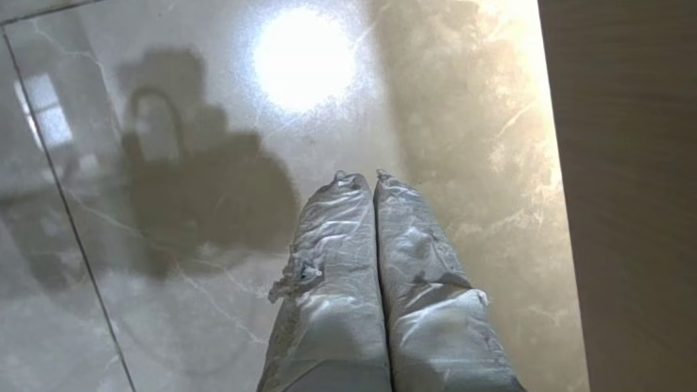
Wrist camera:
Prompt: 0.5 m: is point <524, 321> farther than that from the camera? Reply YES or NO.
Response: YES

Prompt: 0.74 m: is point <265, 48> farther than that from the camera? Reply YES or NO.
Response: NO

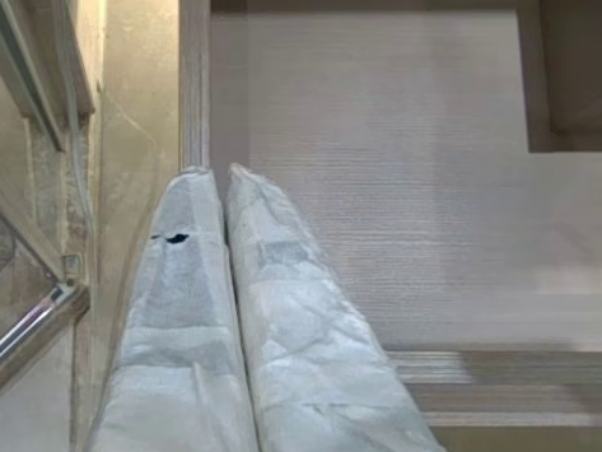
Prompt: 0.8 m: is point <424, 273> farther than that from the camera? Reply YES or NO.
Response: NO

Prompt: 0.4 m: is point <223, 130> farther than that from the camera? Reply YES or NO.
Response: YES

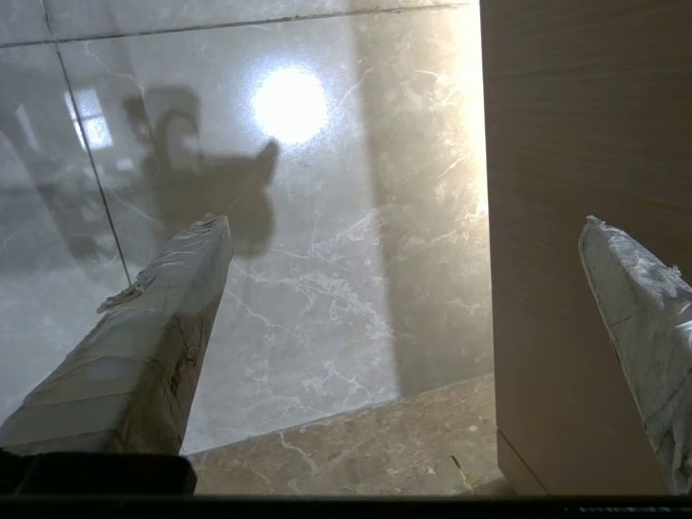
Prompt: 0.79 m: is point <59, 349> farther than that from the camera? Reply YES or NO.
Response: NO

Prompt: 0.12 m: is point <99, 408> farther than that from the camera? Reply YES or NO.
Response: NO

